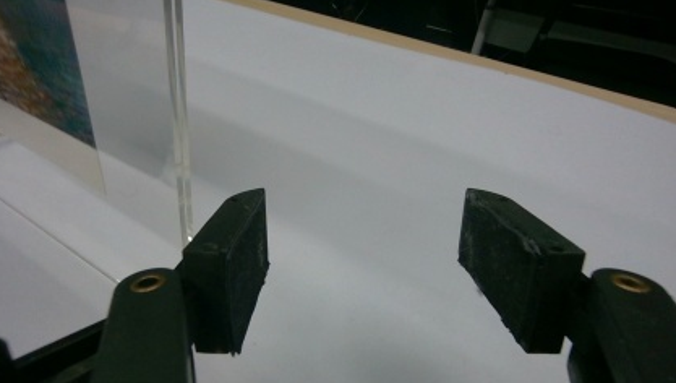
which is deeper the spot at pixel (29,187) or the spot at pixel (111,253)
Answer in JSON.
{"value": "spot at pixel (29,187)"}
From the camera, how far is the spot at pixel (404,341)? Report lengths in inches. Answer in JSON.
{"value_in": 6.8}
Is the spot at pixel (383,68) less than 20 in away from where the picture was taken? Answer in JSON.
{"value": true}
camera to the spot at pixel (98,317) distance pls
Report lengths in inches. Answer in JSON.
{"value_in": 6.7}
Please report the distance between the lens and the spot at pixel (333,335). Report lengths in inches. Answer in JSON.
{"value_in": 6.8}
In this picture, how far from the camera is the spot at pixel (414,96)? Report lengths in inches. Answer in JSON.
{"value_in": 13.8}
